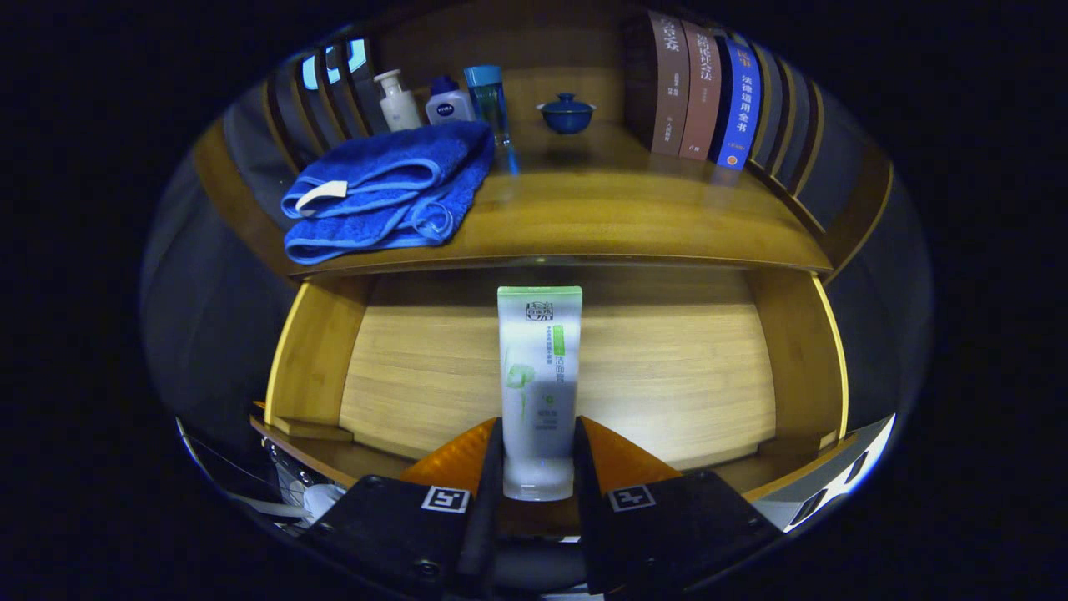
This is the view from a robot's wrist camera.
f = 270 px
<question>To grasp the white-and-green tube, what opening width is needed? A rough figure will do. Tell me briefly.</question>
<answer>The breadth of the white-and-green tube is about 3 cm.</answer>
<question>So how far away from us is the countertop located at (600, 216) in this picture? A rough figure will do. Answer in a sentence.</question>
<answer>Along the camera's viewing axis, the countertop is 19 cm out.</answer>
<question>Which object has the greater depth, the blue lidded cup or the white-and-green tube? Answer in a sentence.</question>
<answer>Given the blue lidded cup and the white-and-green tube, the farther one from the lens is the blue lidded cup.</answer>
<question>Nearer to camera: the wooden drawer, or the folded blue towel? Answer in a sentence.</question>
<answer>Out of the wooden drawer and the folded blue towel, closest to the camera is the folded blue towel.</answer>
